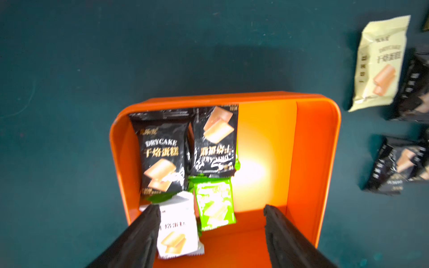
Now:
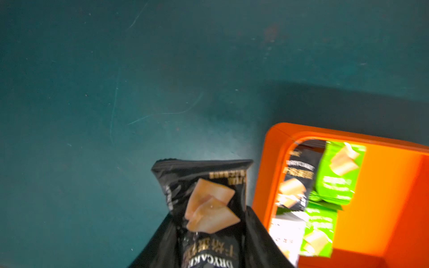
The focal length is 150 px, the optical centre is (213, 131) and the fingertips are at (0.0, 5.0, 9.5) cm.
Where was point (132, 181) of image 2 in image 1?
out of view
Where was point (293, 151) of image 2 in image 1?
[150, 130]
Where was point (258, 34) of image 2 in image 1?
out of view
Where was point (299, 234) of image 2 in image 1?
[189, 214]
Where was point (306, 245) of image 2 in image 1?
[208, 219]
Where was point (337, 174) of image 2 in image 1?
[212, 142]
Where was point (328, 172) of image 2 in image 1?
[202, 142]
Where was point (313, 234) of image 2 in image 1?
[213, 206]
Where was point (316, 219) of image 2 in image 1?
[211, 191]
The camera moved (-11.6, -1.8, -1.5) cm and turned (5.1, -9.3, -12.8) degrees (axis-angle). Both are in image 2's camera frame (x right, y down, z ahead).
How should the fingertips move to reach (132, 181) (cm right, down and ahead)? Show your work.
Match in image 1: out of view, so can't triangulate
Depth ≈ 21.3 cm
Right of the camera ≈ -11.5 cm
Down from the camera ≈ 6.6 cm
From the fingertips = (right, down, depth) − fingertips = (-11.5, 6.6, 21.3) − (0.0, 5.0, 9.5) = (-11.5, 1.6, 11.8) cm
Between the fingers? no
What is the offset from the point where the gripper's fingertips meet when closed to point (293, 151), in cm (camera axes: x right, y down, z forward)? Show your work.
Match in image 1: (150, 130)
Lens distortion: small
Corrected for the turn = (150, 130) rotated by (-5.1, 9.3, 12.8) degrees = (177, 132)
Shift in x = 177 − 293 = -116 px
Pixels from centre = 177 − 213 = -36 px
Depth = (focal length × move right − pixels from centre × move ahead) ÷ shift = (150 × (-11.6) − (-36) × (-1.5)) ÷ (-116) = (-1740 − 54) ÷ (-116) = -1794 ÷ (-116) = 15.5 cm
Right of the camera = (x − centre x) × depth ÷ focal length = (293 − 213) × 15.5 ÷ 150 = 8.3 cm
Down from the camera = (y − centre y) × depth ÷ focal length = (151 − 131) × 15.5 ÷ 150 = 2.1 cm
From the fingertips = (right, down, depth) − fingertips = (8.3, 2.1, 15.5) − (0.0, 5.0, 9.5) = (8.3, -2.9, 6.0) cm
Between the fingers? no
